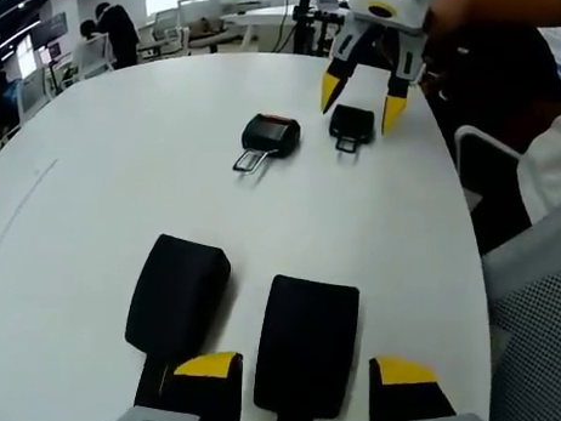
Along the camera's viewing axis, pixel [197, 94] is 36.8 cm out.
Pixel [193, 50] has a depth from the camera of 255.6 cm.
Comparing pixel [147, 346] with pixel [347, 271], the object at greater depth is pixel [347, 271].
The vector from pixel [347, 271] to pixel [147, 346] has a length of 13.9 cm.
